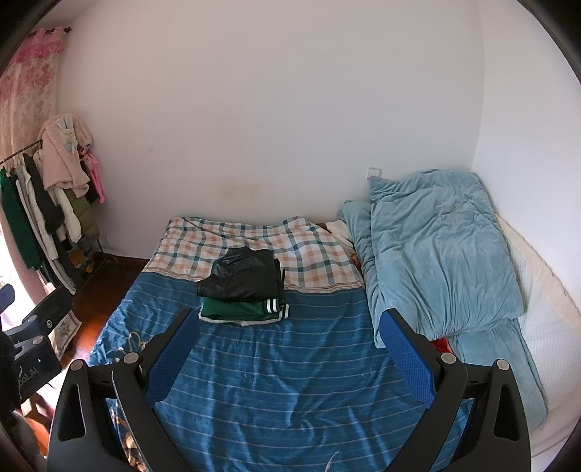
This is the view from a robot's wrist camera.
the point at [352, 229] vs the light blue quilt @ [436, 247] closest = light blue quilt @ [436, 247]
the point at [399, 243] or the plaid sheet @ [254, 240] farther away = plaid sheet @ [254, 240]
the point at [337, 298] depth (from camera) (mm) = 1006
